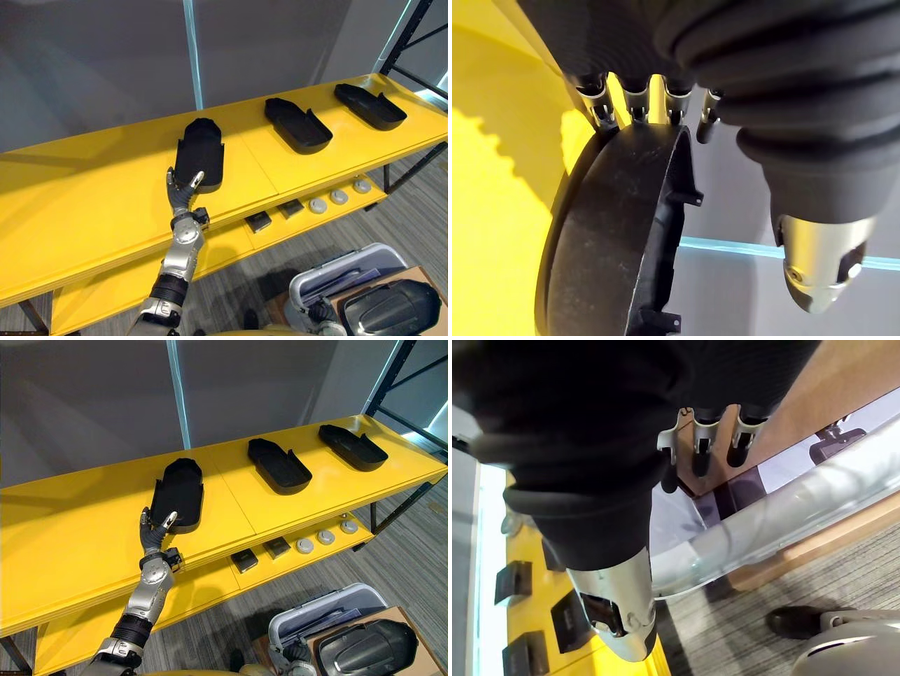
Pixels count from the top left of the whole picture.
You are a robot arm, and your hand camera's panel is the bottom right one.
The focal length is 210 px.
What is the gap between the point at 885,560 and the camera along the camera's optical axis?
467 mm

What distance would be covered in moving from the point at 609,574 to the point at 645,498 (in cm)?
2.5

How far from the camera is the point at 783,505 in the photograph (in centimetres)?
12.1

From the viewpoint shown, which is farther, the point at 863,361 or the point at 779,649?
the point at 779,649

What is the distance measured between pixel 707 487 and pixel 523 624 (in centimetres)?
70.4

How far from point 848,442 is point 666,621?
643 mm

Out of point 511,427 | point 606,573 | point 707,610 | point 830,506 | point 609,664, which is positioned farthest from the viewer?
point 707,610

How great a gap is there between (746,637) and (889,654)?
41.7 cm

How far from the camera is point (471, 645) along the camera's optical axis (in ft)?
2.615

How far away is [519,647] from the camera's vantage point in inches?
20.41

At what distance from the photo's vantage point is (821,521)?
125 millimetres

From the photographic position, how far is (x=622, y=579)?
2.57 inches

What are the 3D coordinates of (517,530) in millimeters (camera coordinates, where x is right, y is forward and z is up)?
(-549, 758, -56)

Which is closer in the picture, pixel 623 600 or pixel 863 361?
pixel 623 600

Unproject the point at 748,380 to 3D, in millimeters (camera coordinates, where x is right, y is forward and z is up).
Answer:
(23, 62, 39)

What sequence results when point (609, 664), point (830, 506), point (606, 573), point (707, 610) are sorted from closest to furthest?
point (606, 573), point (830, 506), point (609, 664), point (707, 610)

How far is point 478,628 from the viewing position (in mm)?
856

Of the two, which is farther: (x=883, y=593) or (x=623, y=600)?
(x=883, y=593)

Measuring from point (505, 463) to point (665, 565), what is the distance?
4.80 inches

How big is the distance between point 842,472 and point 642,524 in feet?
0.377

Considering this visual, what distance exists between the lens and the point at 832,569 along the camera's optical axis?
50.7 cm

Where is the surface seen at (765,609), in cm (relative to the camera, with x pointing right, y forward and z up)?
(24.6, 54.4, -24.2)

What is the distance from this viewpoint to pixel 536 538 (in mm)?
696
